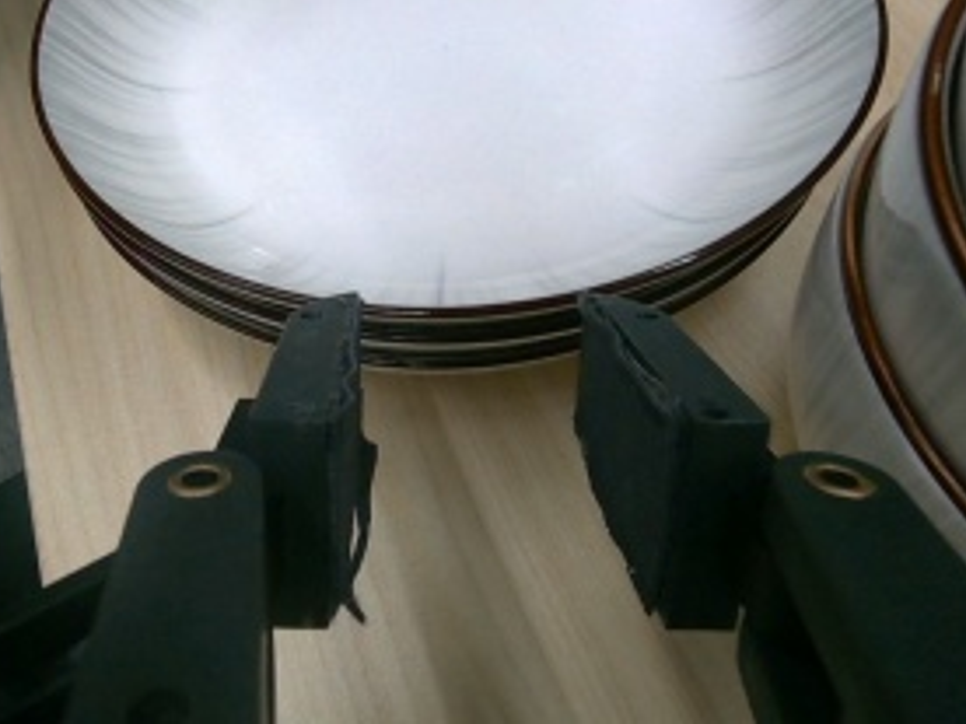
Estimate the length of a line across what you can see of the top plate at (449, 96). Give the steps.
Real size ≈ 16.2 cm
Edge pixels: (36, 97), (873, 97)
Size in pixels = 873 − 36 = 837 px
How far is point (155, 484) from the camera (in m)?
0.068
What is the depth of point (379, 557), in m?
0.147
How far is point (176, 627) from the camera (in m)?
0.052
